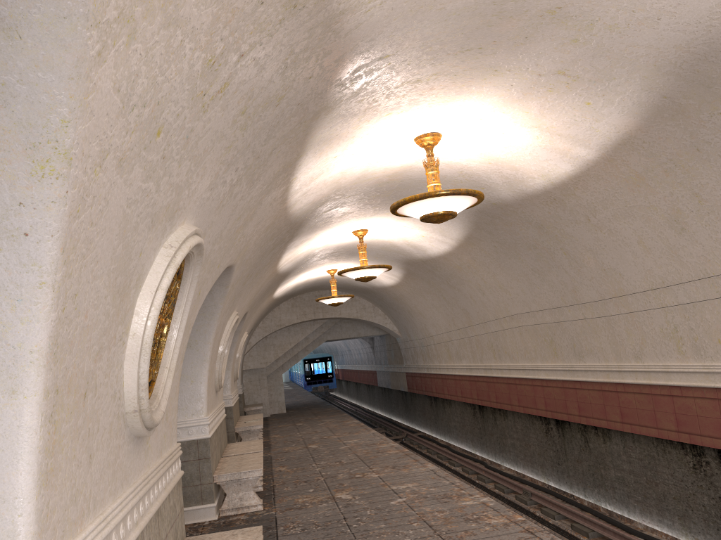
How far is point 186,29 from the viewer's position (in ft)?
6.94

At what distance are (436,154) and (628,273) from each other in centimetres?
285

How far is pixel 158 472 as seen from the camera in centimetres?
400

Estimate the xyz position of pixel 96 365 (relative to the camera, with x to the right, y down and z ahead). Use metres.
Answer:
(-1.07, 0.39, 2.52)

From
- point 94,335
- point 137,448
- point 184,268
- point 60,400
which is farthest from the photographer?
point 184,268

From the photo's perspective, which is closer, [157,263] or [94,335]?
[94,335]

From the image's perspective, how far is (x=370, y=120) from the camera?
5697mm

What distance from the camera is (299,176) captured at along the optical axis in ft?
20.0

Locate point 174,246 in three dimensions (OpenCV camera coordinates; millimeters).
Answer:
(-970, -123, 3265)

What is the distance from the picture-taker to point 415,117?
606 cm

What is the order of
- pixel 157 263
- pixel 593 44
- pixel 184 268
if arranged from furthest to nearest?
pixel 593 44 → pixel 184 268 → pixel 157 263

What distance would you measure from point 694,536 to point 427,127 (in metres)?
5.91

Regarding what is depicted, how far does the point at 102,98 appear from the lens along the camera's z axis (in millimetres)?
1777

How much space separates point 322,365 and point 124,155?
40134 millimetres

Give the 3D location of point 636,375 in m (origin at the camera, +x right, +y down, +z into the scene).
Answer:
(3.65, 1.40, 8.26)

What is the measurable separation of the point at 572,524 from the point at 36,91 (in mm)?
9157

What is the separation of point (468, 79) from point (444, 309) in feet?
33.6

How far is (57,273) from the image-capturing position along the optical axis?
6.20 feet

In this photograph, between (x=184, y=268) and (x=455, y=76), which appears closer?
(x=184, y=268)

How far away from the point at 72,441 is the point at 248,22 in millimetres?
1786

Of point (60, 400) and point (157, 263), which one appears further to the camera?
point (157, 263)

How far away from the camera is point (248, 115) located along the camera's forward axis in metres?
3.48

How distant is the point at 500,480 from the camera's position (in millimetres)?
11829
